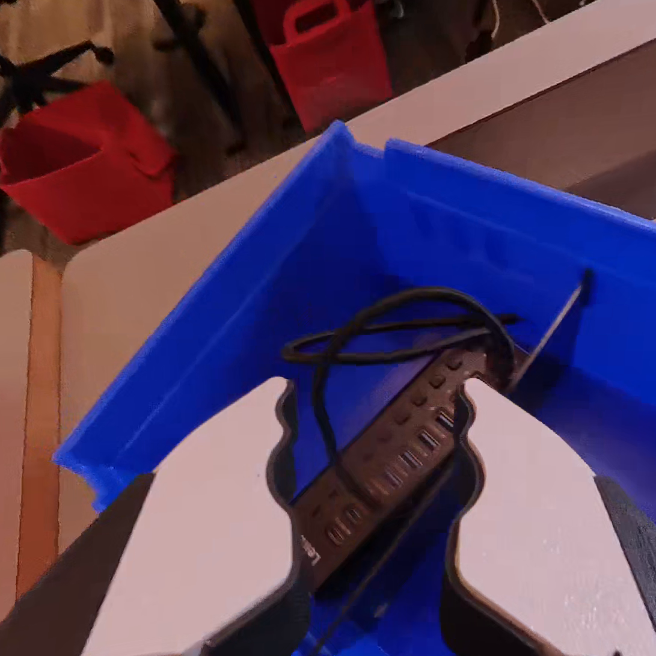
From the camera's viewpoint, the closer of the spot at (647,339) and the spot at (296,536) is the spot at (296,536).
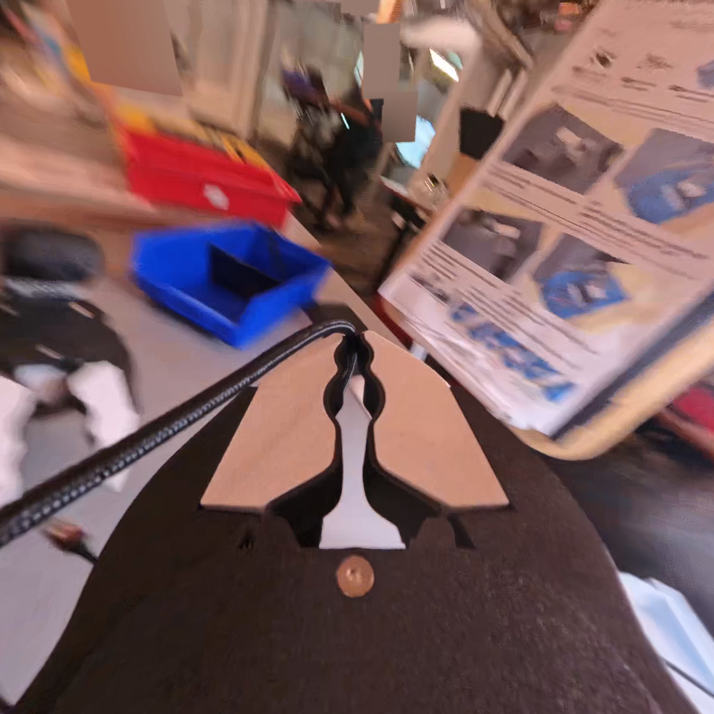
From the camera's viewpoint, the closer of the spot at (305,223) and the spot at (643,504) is the spot at (643,504).
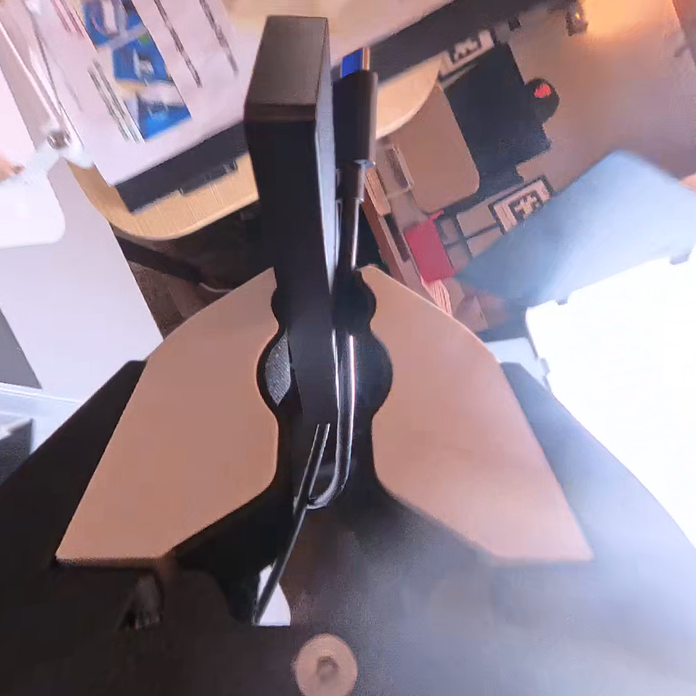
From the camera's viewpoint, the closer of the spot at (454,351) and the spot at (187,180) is the spot at (454,351).
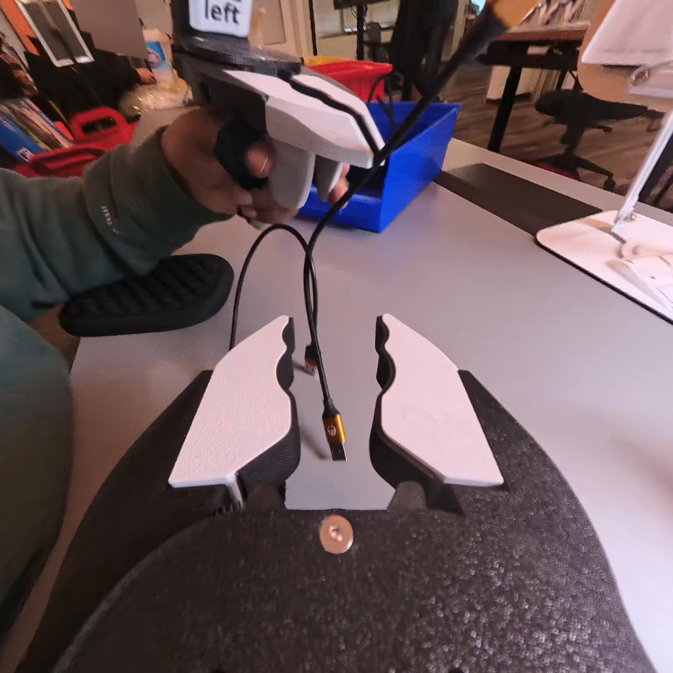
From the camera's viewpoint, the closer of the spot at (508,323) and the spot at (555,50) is the spot at (508,323).
